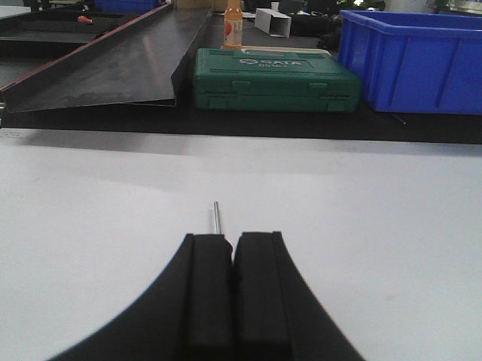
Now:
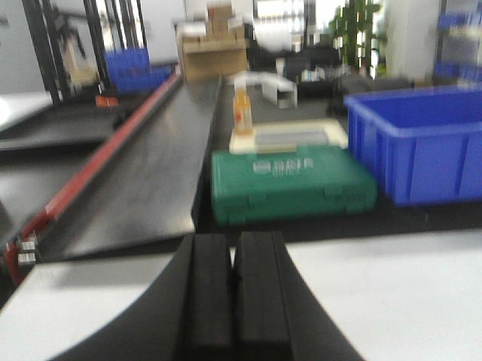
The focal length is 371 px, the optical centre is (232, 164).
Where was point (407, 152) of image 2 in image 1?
[397, 51]
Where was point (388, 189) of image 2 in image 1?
[371, 93]
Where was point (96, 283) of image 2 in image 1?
[66, 144]
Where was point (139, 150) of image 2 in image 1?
[121, 49]
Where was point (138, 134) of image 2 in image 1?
[121, 39]
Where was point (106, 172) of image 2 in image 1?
[84, 59]
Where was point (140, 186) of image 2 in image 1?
[119, 72]
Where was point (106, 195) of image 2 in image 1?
[82, 74]
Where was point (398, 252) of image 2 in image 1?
[372, 147]
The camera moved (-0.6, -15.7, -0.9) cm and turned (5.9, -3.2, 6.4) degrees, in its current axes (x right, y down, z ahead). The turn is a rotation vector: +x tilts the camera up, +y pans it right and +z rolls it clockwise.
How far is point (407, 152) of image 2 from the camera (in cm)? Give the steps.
Match in image 1: (397, 51)
Lens distortion: small
Without the rotation = (397, 51) rotated by (-5.9, 3.2, -6.4) degrees = (406, 71)
Parallax in y = 71 − 152 = -81 px
Pixels from centre = 71 − 164 = -93 px
Depth = (focal length × move down − pixels from centre × move ahead) ÷ parallax = (371 × (-15.7) − (-93) × (-0.9)) ÷ (-81) = (-5824.7 − 83.7) ÷ (-81) = -5908.4 ÷ (-81) = 72.9 cm
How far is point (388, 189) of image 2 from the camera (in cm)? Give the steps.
Match in image 1: (371, 93)
Lens distortion: small
Without the rotation = (371, 93) rotated by (-5.9, 3.2, -6.4) degrees = (386, 115)
Parallax in y = 115 − 189 = -74 px
Pixels from centre = 115 − 164 = -49 px
Depth = (focal length × move down − pixels from centre × move ahead) ÷ parallax = (371 × (-15.7) − (-49) × (-0.9)) ÷ (-74) = (-5824.7 − 44.1) ÷ (-74) = -5868.8 ÷ (-74) = 79.3 cm
